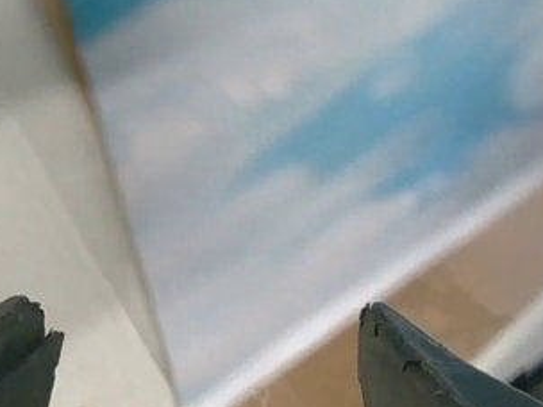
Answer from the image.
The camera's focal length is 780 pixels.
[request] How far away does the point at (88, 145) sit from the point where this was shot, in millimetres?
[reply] The depth is 206 mm.
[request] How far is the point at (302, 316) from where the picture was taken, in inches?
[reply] Estimated at 11.7 in.
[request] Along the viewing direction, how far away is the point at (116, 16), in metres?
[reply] It's roughly 0.196 m from the lens.
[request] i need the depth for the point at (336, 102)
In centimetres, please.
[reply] About 26.2 cm.
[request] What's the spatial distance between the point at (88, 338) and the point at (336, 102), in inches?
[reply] Close to 4.4 in.
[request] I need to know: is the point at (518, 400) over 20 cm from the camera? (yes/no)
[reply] no
